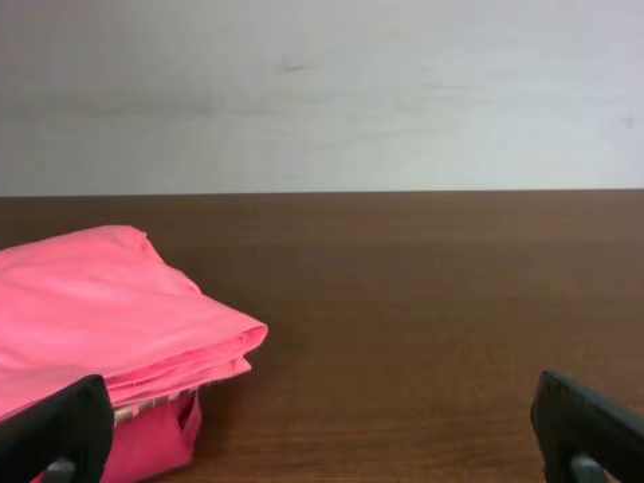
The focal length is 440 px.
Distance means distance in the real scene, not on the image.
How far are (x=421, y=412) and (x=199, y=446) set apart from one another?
0.480 feet

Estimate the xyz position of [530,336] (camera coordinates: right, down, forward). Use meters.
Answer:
(0.170, 0.077, 0.352)

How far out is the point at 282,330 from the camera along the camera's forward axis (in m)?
0.369

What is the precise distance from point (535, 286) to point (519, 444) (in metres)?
0.184

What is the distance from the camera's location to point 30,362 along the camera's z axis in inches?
8.92

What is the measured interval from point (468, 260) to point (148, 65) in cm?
45.9

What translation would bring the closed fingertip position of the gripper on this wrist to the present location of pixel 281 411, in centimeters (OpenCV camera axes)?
(-2.8, 8.2, 20.2)

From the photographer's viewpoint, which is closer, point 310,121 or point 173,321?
point 173,321

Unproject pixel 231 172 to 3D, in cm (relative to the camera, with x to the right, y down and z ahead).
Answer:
(-12.8, -9.8, 61.8)

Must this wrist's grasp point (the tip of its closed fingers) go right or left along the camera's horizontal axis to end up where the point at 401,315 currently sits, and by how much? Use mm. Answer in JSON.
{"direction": "right", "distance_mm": 69}

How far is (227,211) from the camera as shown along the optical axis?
0.575 metres

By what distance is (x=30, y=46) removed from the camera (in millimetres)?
549

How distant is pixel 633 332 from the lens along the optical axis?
13.78 inches

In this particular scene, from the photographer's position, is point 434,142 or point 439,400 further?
point 434,142

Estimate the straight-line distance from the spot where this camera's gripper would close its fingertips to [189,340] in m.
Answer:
0.191

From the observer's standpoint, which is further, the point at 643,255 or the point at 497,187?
the point at 497,187

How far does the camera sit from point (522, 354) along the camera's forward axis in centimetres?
33.4

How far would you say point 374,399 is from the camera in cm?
30.3

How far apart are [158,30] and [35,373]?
0.458 meters

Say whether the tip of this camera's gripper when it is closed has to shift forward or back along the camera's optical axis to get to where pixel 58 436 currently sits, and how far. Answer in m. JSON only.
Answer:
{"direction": "back", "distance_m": 0.018}

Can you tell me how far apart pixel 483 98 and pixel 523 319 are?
31.4 centimetres

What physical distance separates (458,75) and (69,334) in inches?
19.85

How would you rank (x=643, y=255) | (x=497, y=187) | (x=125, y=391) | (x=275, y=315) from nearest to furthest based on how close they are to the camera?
(x=125, y=391) → (x=275, y=315) → (x=643, y=255) → (x=497, y=187)

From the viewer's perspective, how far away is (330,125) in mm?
581

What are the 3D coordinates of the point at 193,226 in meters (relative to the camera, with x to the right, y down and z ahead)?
(-0.159, -0.019, 0.543)

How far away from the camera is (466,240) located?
488 millimetres

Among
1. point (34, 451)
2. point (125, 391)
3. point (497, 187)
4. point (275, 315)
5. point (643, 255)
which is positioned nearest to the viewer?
point (34, 451)
